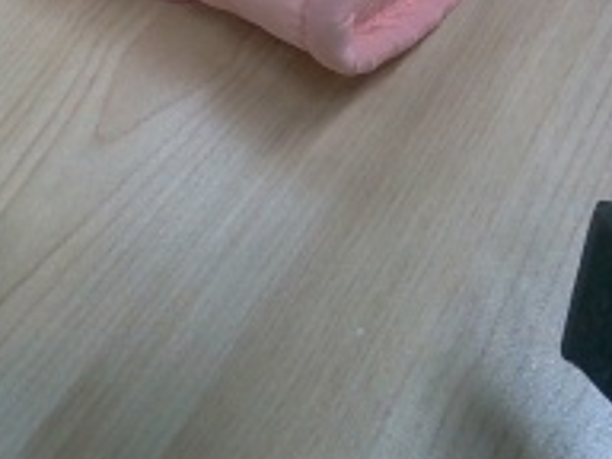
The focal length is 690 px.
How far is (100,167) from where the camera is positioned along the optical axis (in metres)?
0.14

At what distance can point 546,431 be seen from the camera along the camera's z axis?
0.381 feet

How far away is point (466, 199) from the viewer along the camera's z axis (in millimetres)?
134

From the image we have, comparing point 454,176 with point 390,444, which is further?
point 454,176

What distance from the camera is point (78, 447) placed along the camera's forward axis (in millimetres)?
110

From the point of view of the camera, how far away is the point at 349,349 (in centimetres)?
12.0

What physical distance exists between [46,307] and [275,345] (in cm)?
4.2

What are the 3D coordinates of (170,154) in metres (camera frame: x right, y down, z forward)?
(-0.027, -0.015, 0.137)

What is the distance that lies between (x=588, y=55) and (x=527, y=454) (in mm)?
81

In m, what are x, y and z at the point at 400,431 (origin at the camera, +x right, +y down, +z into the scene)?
(0.014, 0.032, 0.115)

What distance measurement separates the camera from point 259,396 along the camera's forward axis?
0.381 ft

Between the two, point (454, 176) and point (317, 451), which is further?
point (454, 176)

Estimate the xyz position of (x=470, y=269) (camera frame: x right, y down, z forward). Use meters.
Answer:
(0.027, 0.007, 0.128)

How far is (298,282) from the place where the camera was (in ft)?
0.41

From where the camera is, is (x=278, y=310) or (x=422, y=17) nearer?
(x=278, y=310)

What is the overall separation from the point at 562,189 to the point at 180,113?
0.242 feet

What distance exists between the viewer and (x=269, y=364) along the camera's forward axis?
0.12 metres

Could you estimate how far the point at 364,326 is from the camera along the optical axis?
12.2 cm

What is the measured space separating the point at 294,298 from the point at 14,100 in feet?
0.25

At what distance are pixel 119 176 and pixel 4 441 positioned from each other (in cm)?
5.4
